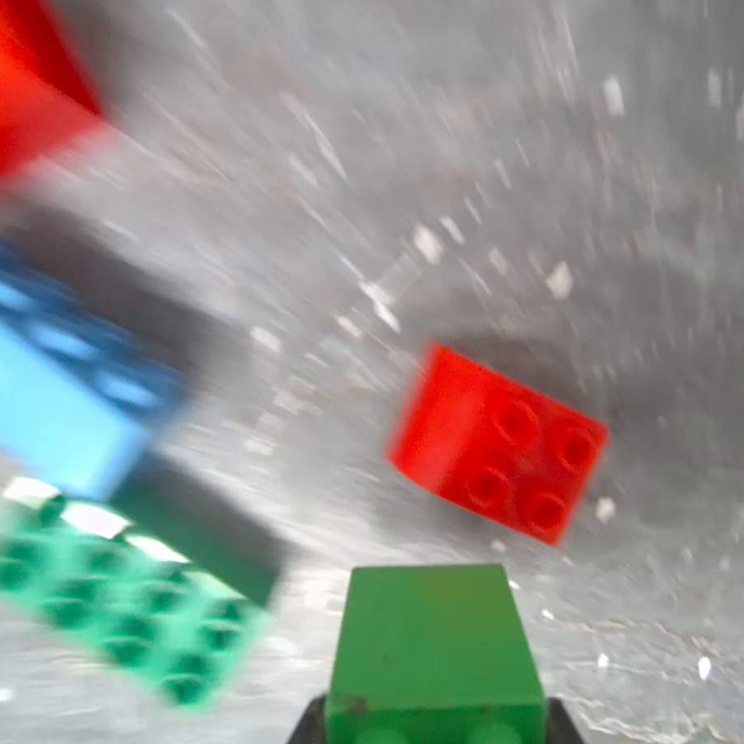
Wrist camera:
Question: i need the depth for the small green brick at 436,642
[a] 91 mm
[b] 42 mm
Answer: [a] 91 mm

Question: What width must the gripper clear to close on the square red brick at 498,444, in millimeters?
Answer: 32 mm

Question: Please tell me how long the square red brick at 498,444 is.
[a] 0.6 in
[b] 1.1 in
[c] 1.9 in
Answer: [c] 1.9 in

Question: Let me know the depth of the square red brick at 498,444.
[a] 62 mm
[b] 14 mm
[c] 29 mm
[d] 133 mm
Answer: [d] 133 mm

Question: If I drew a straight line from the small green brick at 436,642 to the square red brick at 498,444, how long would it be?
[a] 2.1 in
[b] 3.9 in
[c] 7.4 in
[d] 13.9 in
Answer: [a] 2.1 in

